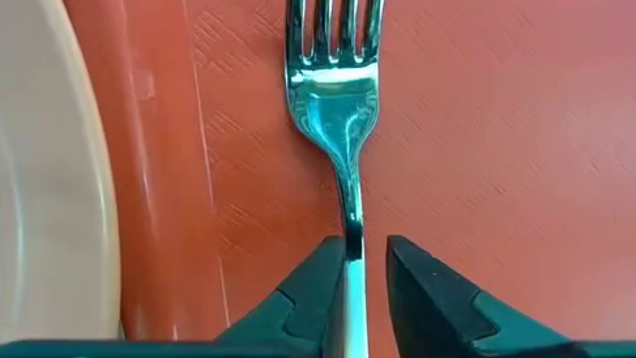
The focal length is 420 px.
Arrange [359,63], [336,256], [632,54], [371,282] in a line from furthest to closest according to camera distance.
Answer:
[632,54] → [371,282] → [359,63] → [336,256]

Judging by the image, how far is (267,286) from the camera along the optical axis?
0.121m

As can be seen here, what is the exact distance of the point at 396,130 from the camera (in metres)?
0.129

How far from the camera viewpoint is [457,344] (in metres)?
0.061

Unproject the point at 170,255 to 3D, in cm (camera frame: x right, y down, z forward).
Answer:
(-3.4, 1.8, 9.9)

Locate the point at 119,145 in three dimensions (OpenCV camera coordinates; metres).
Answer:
(-0.039, -0.007, 0.084)

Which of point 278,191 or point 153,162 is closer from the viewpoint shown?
point 153,162

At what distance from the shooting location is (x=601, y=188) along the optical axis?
0.534 feet

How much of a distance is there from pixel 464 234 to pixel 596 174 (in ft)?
0.212

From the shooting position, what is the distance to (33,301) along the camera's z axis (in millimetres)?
84

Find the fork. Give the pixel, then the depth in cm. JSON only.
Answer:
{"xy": [337, 101], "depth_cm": 11.1}

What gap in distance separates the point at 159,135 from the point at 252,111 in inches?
1.03

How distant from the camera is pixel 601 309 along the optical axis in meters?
0.173

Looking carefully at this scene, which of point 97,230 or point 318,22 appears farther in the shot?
point 318,22

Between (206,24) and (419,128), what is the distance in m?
0.068

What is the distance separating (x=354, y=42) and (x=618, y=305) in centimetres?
16.4

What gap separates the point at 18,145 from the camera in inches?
3.08

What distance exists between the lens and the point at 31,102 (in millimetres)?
73
